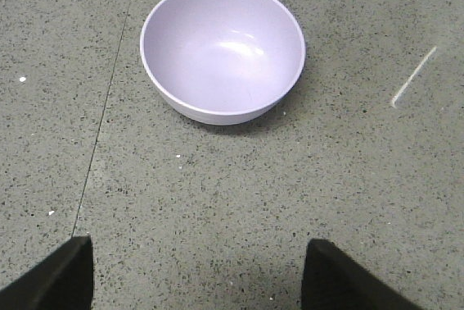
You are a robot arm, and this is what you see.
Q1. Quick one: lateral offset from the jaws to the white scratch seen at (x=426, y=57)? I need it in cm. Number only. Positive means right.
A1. 22.7

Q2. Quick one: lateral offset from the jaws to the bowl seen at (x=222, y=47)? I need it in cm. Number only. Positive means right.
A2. 2.3

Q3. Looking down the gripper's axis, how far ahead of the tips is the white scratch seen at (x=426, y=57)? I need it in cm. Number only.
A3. 31.4

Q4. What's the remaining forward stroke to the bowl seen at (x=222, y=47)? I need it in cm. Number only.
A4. 29.4

